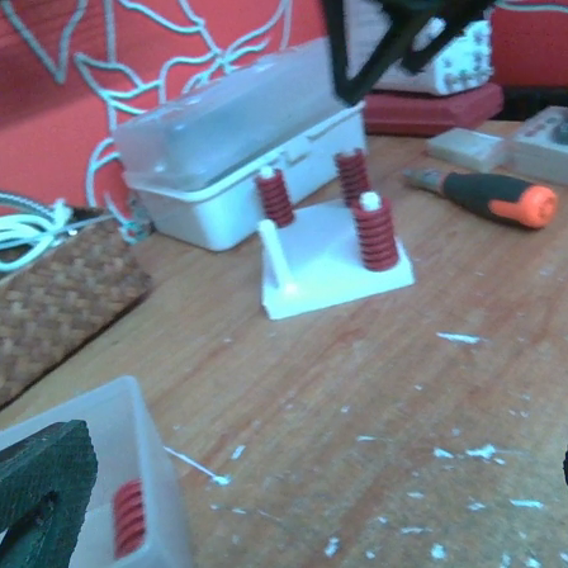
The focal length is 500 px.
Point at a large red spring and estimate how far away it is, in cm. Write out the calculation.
Pixel: (372, 212)
Edge pixels: (367, 192), (384, 269)
Span in pixels = √((384 − 367)² + (269 − 192)²) = 79 px
True span ≈ 6.1 cm
Depth = focal length × true span / span in pixels = 500 × 6.1 / 79 = 38.6 cm
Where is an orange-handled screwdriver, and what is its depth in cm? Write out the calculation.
Pixel: (503, 199)
Edge pixels: (475, 213), (483, 173)
Span in pixels = √((483 − 475)² + (213 − 173)²) = 41 px
True span ≈ 3.6 cm
Depth = focal length × true span / span in pixels = 500 × 3.6 / 41 = 43.9 cm
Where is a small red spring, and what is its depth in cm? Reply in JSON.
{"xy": [129, 510], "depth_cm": 24.0}
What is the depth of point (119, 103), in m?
0.580
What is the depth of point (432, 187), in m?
0.500
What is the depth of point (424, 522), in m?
0.232
